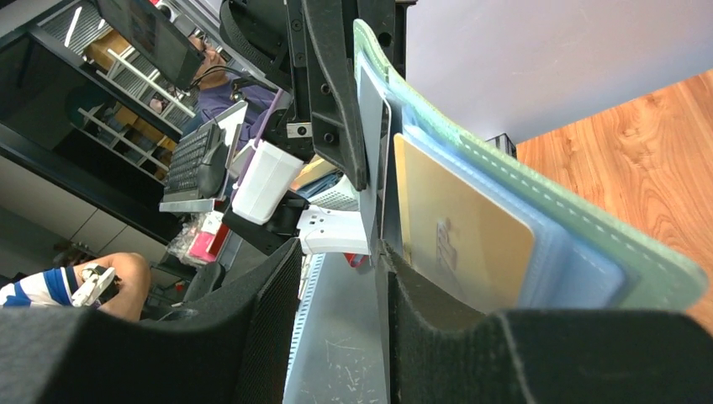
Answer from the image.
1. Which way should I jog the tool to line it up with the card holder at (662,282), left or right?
Right.
